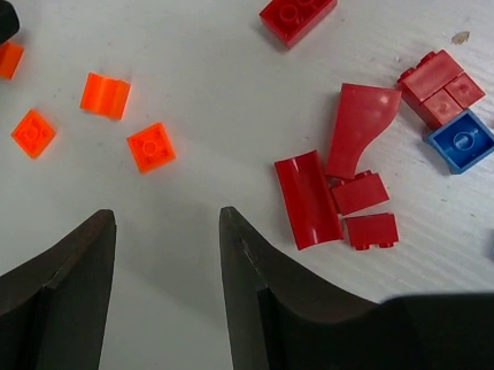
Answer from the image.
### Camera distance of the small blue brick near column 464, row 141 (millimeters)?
Approx. 147 millimeters

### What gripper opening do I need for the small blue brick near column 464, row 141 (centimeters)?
Approx. 1.6 centimeters

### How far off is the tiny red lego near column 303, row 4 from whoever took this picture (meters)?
Approx. 0.161 meters

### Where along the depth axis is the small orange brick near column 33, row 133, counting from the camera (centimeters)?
Approx. 20.3 centimeters

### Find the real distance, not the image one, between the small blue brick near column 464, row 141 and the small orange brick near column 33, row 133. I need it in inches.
Approx. 6.6 inches

